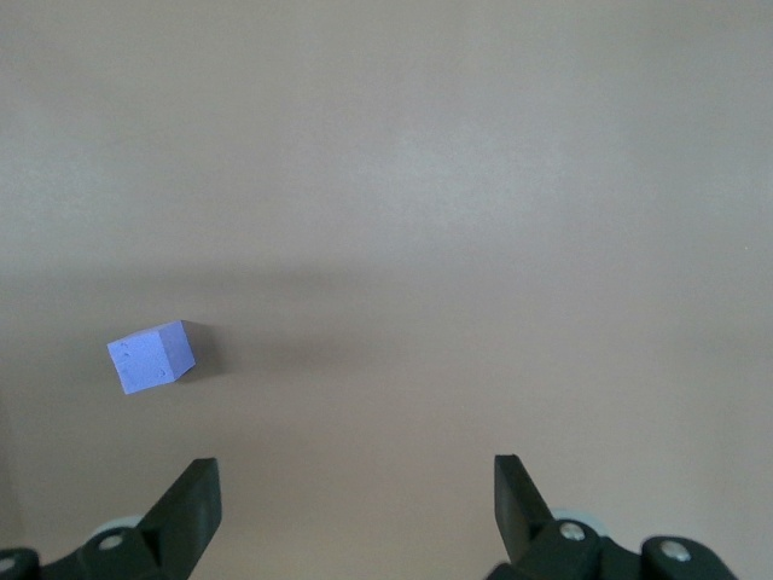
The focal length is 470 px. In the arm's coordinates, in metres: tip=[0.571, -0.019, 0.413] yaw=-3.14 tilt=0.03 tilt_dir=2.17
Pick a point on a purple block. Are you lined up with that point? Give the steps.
Purple block: pixel (151, 357)
Spot straight below the gripper: (372, 293)
Error right in the picture ≈ -0.243 m
Error up in the picture ≈ -0.058 m
Picture right, in the arm's axes = (cos(yaw), sin(yaw)) = (cos(-3.14), sin(-3.14)) = (-1.000, -0.002)
Picture up, in the arm's axes = (-sin(yaw), cos(yaw)) = (0.002, -1.000)
Move = error right * picture right + error up * picture up = -0.243 * (-1.000, -0.002) + (-0.058) * (0.002, -1.000) = (0.243, 0.058) m
New position = tip + move = (0.571, -0.019) + (0.243, 0.058) = (0.814, 0.039) m
Length of the move = sqrt(0.243^2 + 0.058^2) = 0.250 m
Lined up (within 0.02 m)? 0.250 >= 0.02, so no
